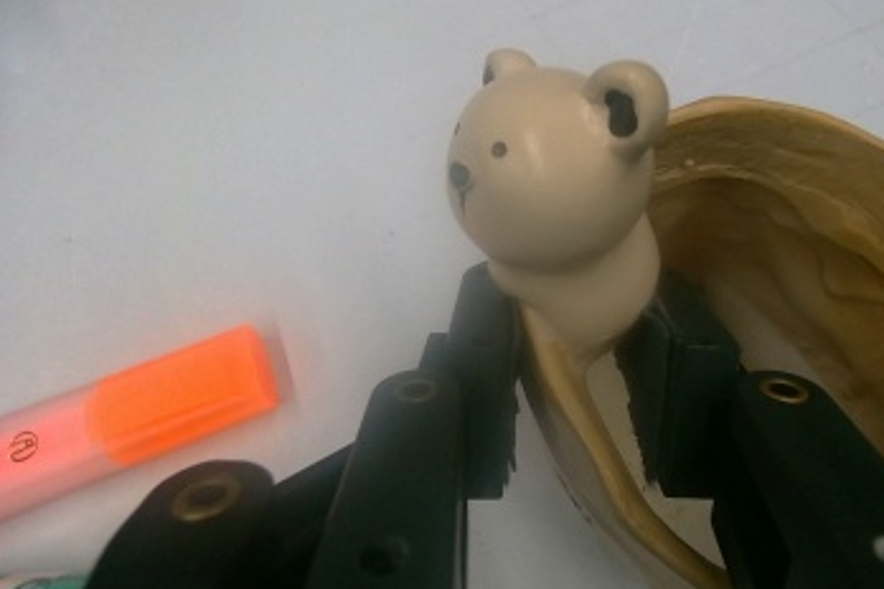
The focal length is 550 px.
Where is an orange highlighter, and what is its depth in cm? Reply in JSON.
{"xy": [161, 404], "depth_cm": 13.8}
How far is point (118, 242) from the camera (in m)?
0.172
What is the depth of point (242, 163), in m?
0.182
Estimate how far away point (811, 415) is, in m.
0.066
